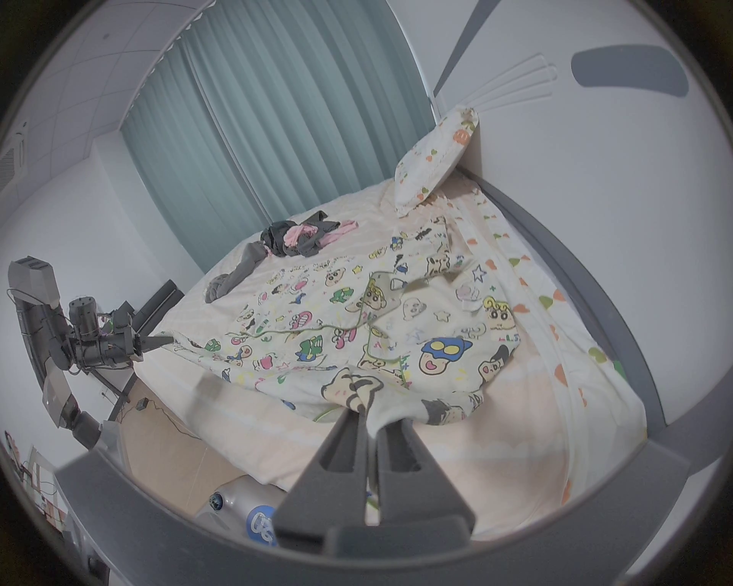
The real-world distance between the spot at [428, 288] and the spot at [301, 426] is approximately 264 mm.
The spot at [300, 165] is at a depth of 1446 mm.
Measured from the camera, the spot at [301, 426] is 215 mm away.
